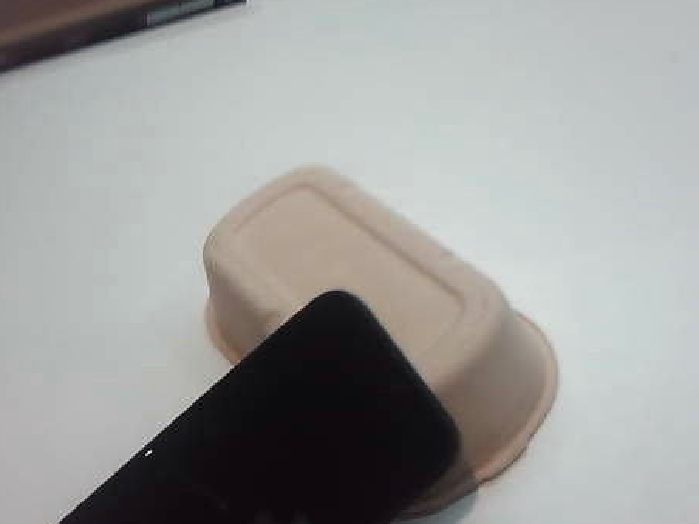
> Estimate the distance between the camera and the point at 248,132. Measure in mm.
490 millimetres
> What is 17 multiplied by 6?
17 multiplied by 6 is 102.
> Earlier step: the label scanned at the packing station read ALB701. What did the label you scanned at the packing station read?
The label read ALB701.
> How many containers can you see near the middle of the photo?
There is one container near the middle of the photo.
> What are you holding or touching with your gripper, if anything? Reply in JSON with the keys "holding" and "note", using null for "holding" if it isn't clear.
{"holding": null, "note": "A flat black piece reaches in from the bottom edge and overlaps the tray in view, but it isn't clear whether it is part of the gripper or something held, or whether it touches the tray."}
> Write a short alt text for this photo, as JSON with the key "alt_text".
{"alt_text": "A beige tray lying upside down on a white surface, partly covered by a flat black object with rounded corners"}
